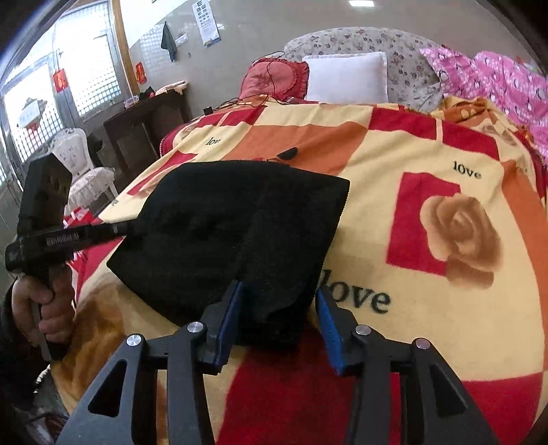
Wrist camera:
Point to a patterned blanket. If it isn't there, say 'absent'. (421, 212)
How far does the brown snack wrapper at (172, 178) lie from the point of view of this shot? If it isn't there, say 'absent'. absent
How far is the spot at pixel (158, 205) away from the spot at pixel (243, 65)? 1596 millimeters
For this image, determine the depth of the spot at pixel (188, 223). 155 millimeters
What depth would a depth sensor at the camera report for the white pillow? If it isn't there, say 'absent'. 654 millimeters
